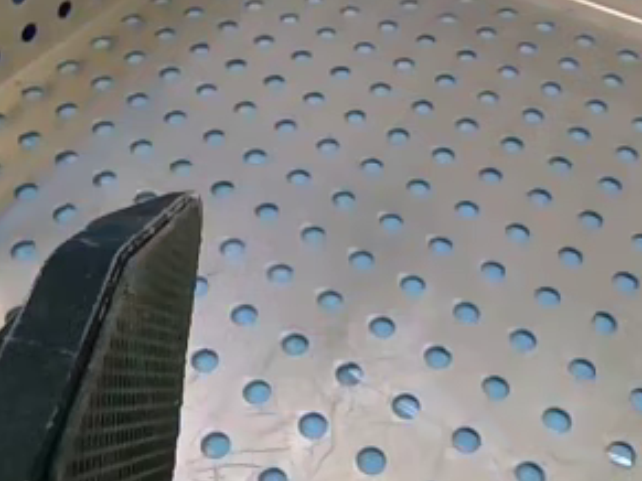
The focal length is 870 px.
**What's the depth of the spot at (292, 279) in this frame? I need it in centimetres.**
22 cm

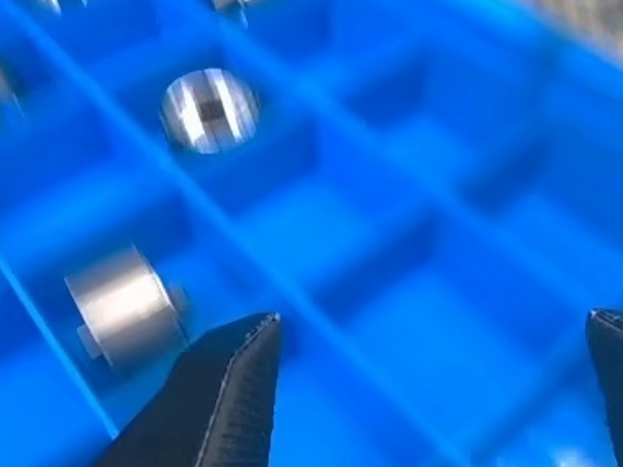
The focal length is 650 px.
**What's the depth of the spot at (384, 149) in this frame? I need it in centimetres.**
19 cm

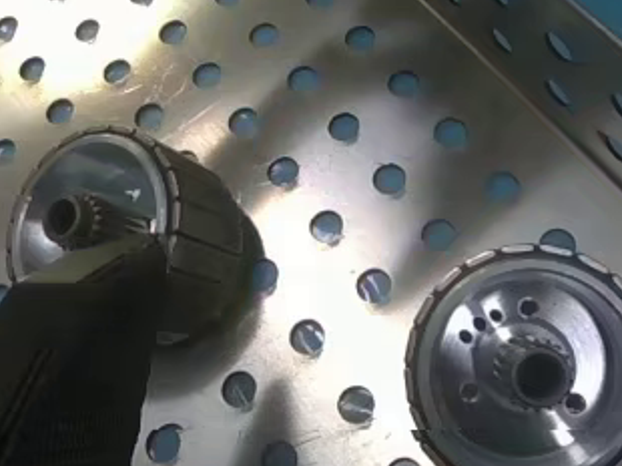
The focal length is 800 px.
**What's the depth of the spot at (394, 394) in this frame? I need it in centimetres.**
13 cm

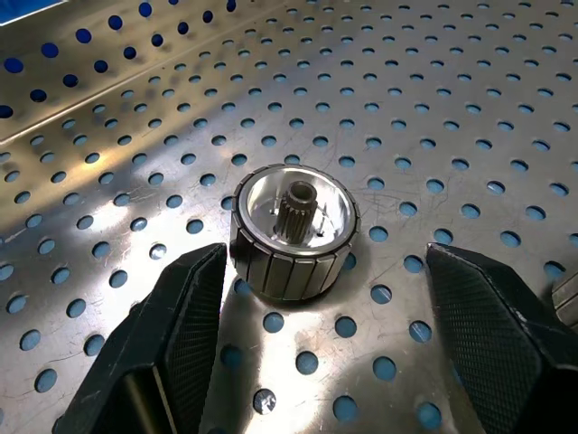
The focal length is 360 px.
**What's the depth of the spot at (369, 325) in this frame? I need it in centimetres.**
10 cm

